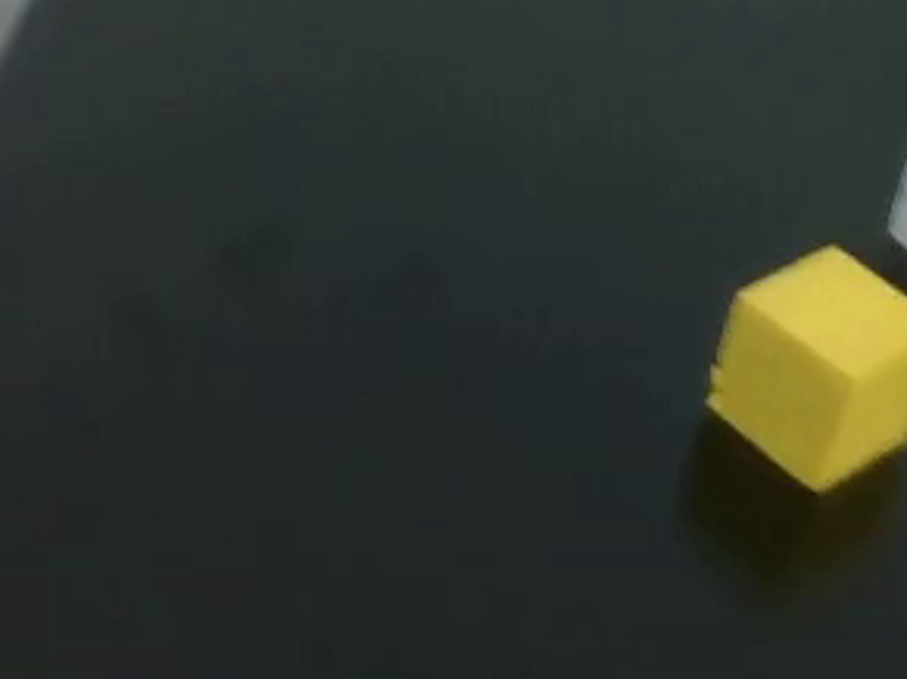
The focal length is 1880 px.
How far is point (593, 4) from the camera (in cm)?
63.3
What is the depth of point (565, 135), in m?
0.560
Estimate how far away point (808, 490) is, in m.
0.443
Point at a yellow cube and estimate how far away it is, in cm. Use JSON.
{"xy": [827, 369], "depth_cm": 43.2}
